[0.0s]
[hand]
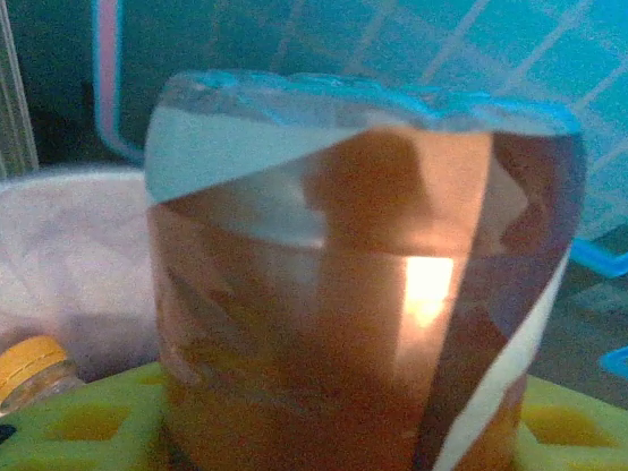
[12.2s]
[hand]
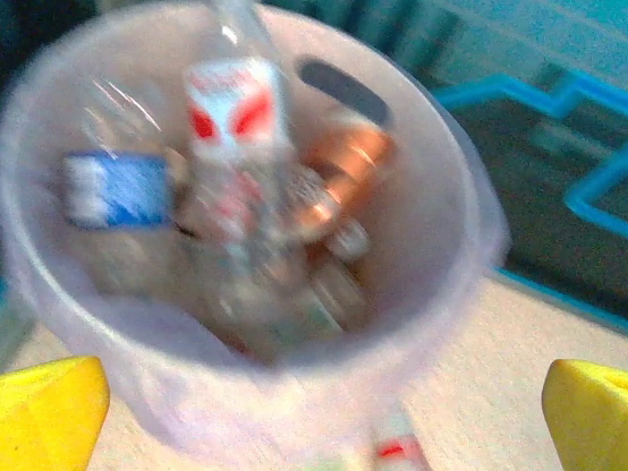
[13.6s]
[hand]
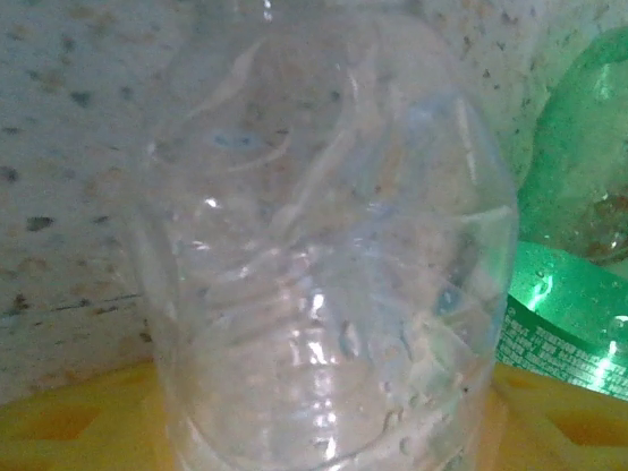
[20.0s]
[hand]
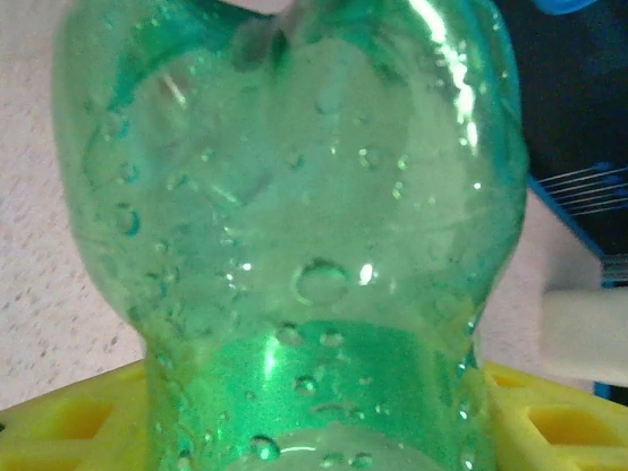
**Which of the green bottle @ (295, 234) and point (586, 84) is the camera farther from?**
point (586, 84)

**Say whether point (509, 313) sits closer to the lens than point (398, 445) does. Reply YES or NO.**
NO

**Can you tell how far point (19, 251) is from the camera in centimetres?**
27.6 cm

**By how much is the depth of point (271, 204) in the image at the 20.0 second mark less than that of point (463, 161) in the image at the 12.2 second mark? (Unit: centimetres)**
21.5 cm

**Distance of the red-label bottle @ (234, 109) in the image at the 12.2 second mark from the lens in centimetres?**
25.3 cm

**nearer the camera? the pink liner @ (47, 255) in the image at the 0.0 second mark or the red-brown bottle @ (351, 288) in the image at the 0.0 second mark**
the red-brown bottle

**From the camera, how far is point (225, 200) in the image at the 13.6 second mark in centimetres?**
8.0 cm

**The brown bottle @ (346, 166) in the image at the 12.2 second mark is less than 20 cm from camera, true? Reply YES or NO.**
NO

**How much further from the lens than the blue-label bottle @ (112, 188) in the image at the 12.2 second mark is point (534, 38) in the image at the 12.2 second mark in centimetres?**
14.3 cm

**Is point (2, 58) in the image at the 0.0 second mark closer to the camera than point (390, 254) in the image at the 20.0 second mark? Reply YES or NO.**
NO

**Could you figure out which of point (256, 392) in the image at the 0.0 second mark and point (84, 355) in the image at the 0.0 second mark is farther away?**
point (84, 355) in the image at the 0.0 second mark

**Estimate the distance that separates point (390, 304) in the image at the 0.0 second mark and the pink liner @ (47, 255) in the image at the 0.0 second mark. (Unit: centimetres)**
17.5 cm

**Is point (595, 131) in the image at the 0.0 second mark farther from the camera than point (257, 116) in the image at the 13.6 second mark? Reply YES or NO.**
YES

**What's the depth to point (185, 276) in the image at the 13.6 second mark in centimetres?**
8.1 cm

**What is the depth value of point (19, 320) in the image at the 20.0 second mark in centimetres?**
27.2 cm

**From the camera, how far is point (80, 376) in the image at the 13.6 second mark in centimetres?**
8.5 cm

